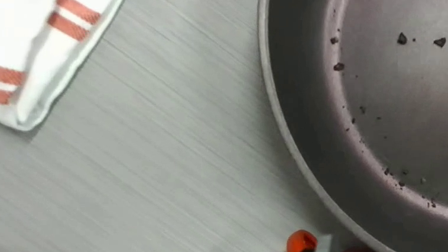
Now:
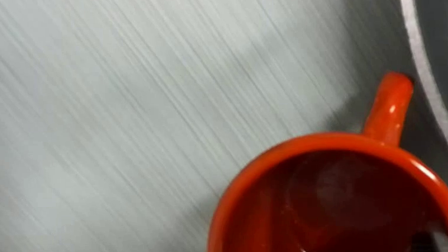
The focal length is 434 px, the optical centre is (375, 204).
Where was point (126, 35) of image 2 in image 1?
[166, 237]
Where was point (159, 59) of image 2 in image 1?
[189, 244]
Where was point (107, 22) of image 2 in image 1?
[154, 234]
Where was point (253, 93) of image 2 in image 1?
[251, 244]
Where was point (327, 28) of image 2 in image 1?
[283, 188]
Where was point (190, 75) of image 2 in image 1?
[210, 247]
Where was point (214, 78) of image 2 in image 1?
[225, 243]
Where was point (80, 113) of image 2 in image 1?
out of view
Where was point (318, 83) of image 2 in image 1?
[288, 223]
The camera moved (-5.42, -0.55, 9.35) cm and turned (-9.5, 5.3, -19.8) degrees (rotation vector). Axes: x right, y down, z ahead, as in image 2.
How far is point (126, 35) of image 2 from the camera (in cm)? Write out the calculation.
In image 1: (166, 237)
Lens distortion: small
Without the rotation = (166, 237) rotated by (9.5, -5.3, 19.8) degrees = (125, 81)
Shift in y = 81 - 35 = 46 px
Pixels from centre = 81 - 204 = -123 px
Depth = (focal length * move down - pixels from centre * move ahead) / shift = (434 * (-0.55) - (-123) * 9.35) / 46 = (-238.7 - (-1150.05)) / 46 = 911.35 / 46 = 19.8 cm
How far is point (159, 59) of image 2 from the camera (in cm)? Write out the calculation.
In image 1: (189, 244)
Lens distortion: small
Without the rotation = (189, 244) rotated by (9.5, -5.3, 19.8) degrees = (148, 97)
Shift in y = 97 - 59 = 38 px
Pixels from centre = 97 - 204 = -107 px
Depth = (focal length * move down - pixels from centre * move ahead) / shift = (434 * (-0.55) - (-107) * 9.35) / 38 = (-238.7 - (-1000.45)) / 38 = 761.75 / 38 = 20.0 cm
